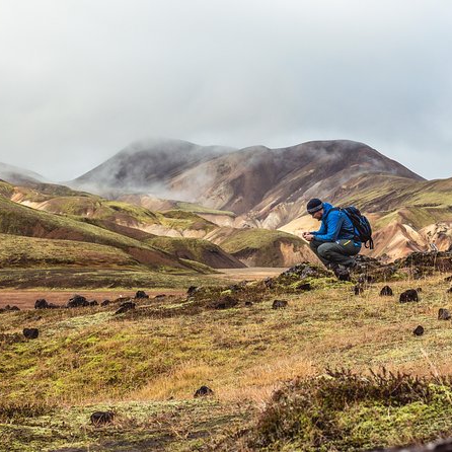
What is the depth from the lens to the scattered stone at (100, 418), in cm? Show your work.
Opposite edges: (89, 418), (114, 417)
True size across the view ≈ 37.5 cm
Size in the image = sqrt((114 - 89)^2 + (418 - 417)^2) = 25 px
Focal length ≈ 510 px
Depth = focal length * true size / size in the image = 510 * 37.5 / 25 = 765.0 cm
